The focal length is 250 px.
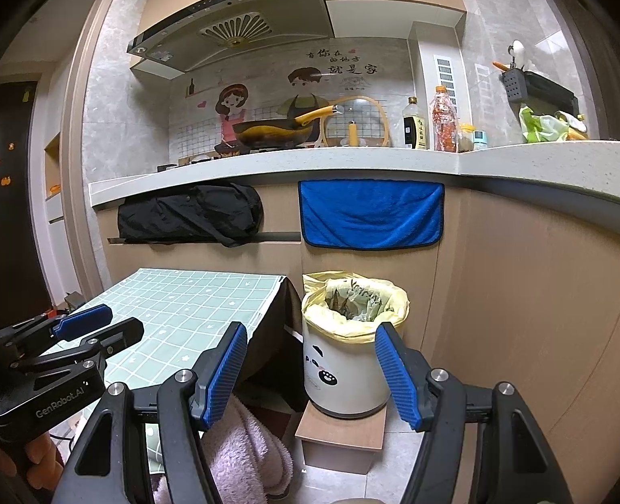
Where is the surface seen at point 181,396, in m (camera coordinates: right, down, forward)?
(-0.042, 0.047, 0.063)

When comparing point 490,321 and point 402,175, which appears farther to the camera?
point 402,175

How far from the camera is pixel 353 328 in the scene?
0.419 m

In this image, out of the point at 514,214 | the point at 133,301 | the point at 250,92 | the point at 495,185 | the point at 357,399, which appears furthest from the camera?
the point at 250,92

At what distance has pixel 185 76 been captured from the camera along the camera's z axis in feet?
3.543

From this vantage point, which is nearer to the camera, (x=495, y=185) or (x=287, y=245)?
(x=495, y=185)

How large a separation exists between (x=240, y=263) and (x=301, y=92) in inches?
34.63

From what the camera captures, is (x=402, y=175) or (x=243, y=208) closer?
(x=402, y=175)

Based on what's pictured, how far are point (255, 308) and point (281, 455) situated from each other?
14.39 inches

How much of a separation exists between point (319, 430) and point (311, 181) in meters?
0.608

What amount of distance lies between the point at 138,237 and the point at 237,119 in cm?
77.3

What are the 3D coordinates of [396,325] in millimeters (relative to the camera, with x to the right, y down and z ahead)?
(164, 138, 434)

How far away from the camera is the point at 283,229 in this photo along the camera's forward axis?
25.48 inches

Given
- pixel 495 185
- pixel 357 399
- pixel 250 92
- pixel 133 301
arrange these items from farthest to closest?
pixel 250 92
pixel 133 301
pixel 357 399
pixel 495 185

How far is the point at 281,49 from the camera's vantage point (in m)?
0.957

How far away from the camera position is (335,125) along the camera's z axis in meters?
1.043

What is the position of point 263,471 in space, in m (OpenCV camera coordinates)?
(-0.086, 0.399, 0.313)

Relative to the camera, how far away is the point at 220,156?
1196 millimetres

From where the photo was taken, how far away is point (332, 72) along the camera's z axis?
960mm

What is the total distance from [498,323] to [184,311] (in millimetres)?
642

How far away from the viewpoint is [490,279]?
0.381 metres

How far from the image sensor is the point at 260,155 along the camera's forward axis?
576mm

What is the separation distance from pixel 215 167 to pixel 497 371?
78.6 cm
